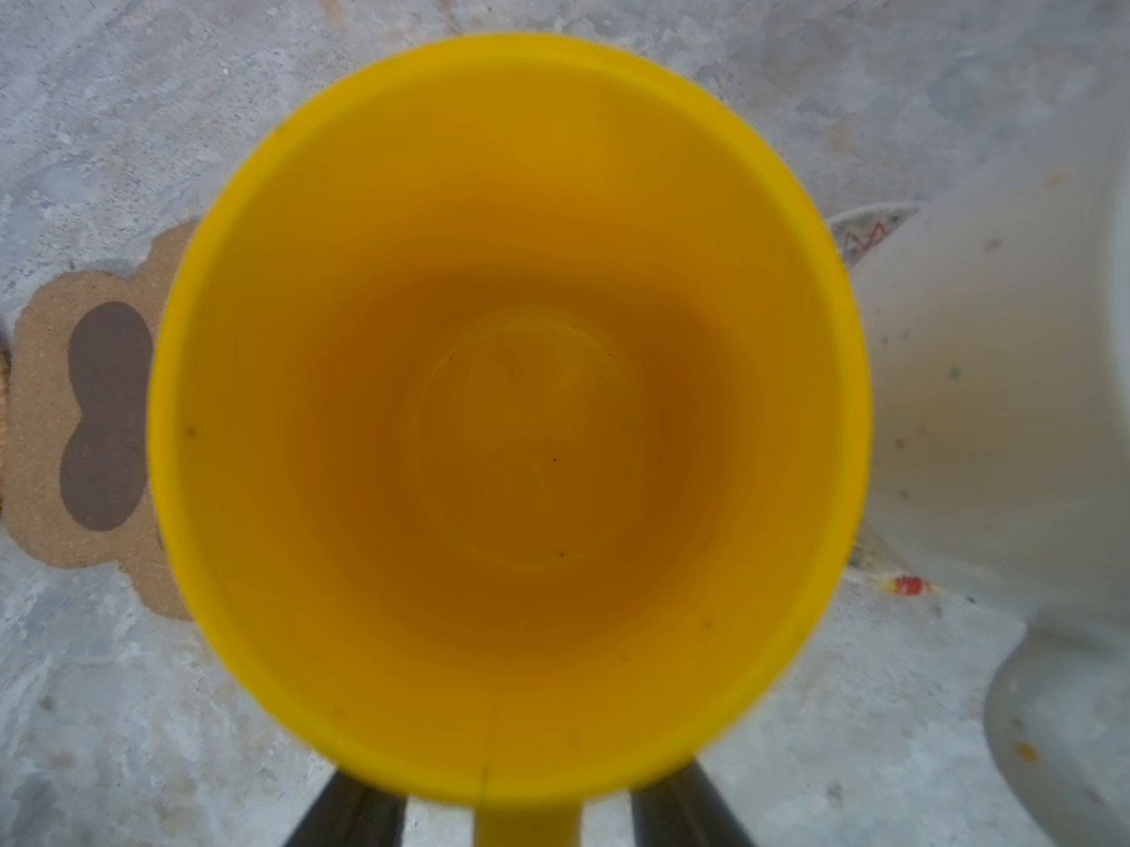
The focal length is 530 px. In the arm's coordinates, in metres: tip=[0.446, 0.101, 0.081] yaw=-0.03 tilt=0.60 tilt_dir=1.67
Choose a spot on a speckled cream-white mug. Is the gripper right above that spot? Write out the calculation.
Speckled cream-white mug: pixel (1010, 416)
Spot straight below the gripper: (512, 731)
Gap right in the picture ≈ 0.070 m
Gap up in the picture ≈ 0.049 m
Picture right, in the arm's axes = (cos(yaw), sin(yaw)) = (cos(-0.03), sin(-0.03)) = (1.000, -0.030)
Picture up, in the arm's axes = (-sin(yaw), cos(yaw)) = (0.030, 1.000)
Move = gap right * picture right + gap up * picture up = 0.070 * (1.000, -0.030) + 0.049 * (0.030, 1.000) = (0.071, 0.047) m
Target = tip + move = (0.446, 0.101) + (0.071, 0.047) = (0.517, 0.148) m
Distance to move = sqrt(0.071^2 + 0.047^2) = 0.085 m
Lined up (within 0.02 m)? 0.085 >= 0.02, so no
